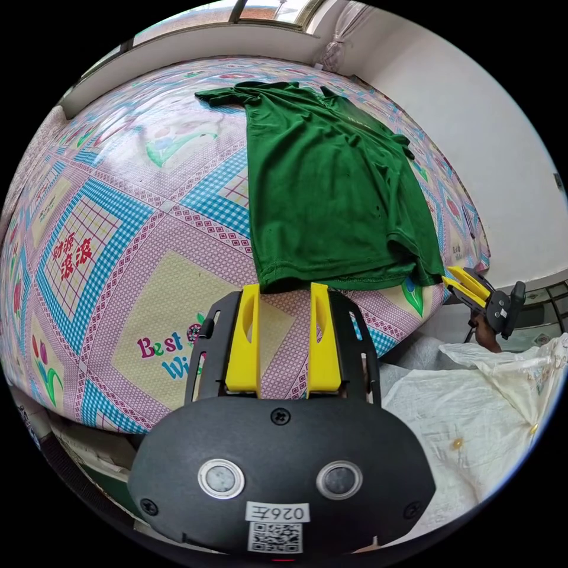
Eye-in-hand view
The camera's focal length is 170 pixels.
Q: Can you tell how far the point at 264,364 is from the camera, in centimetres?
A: It's about 19.3 cm away.
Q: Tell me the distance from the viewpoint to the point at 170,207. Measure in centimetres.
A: I'd say 18.3 cm.
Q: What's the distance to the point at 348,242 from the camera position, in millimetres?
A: That's 247 mm.
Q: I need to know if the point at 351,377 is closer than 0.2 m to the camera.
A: Yes
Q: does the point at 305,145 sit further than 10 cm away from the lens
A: Yes
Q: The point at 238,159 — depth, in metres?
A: 0.221 m from the camera.
